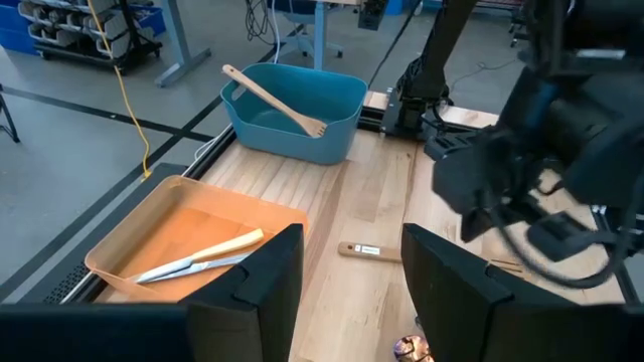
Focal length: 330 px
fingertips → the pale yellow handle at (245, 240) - 43 cm.
